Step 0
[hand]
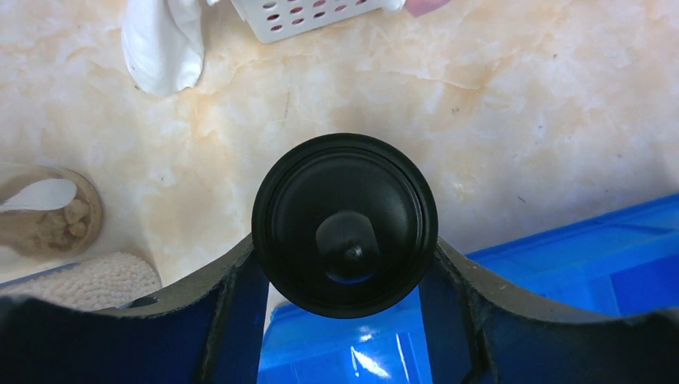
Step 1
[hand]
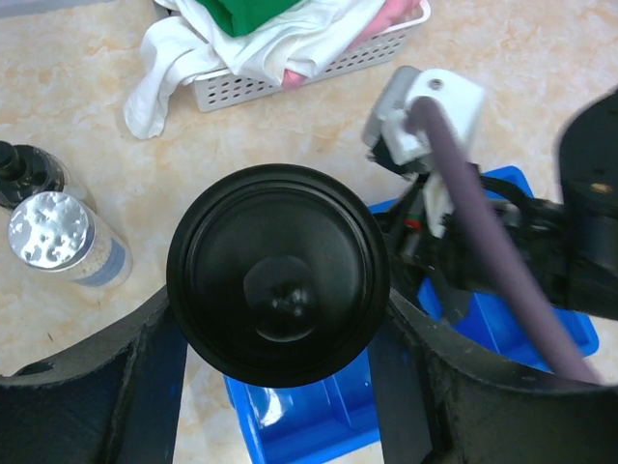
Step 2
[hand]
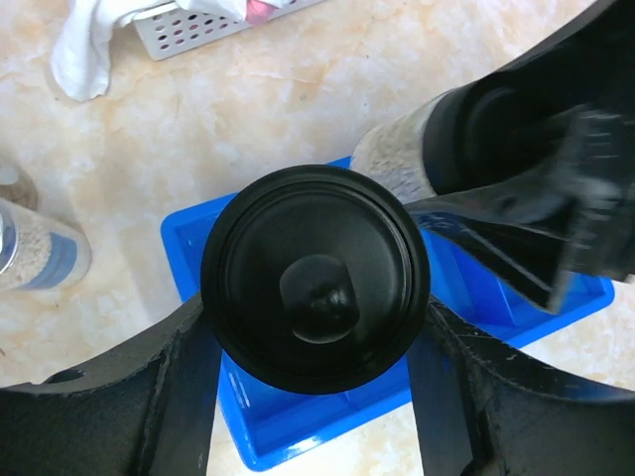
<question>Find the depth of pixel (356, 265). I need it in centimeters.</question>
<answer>11.3 cm.</answer>
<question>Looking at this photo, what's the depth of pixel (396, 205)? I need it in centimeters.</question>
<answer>Pixel (396, 205) sits about 11.6 cm away.</answer>
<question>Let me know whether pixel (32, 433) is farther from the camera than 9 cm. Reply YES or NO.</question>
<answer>NO.</answer>
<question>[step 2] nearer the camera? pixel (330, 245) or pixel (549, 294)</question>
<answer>The nearer one is pixel (330, 245).</answer>
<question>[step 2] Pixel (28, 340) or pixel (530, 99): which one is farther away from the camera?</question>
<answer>Pixel (28, 340), I'd say.</answer>
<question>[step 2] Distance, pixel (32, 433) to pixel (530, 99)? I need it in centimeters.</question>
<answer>Around 19.6 cm, point to point.</answer>
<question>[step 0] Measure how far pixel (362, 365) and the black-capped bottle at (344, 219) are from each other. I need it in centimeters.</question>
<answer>The distance is about 19.1 cm.</answer>
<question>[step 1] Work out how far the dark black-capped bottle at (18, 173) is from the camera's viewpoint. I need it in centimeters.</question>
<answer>It's about 31.5 cm away.</answer>
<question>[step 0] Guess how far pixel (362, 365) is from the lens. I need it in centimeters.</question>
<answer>About 25.0 cm from the camera.</answer>
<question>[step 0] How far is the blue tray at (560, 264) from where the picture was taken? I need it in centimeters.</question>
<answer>It's roughly 17.6 cm from the lens.</answer>
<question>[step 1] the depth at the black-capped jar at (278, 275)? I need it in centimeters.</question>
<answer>Maybe 10.1 cm.</answer>
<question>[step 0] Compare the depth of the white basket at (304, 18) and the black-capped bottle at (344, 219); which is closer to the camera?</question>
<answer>The closer one is the black-capped bottle.</answer>
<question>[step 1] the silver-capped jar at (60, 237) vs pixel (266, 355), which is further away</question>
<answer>The silver-capped jar at (60, 237), by depth.</answer>
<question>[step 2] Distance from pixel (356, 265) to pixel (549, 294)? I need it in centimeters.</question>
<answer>Around 9.8 cm, point to point.</answer>
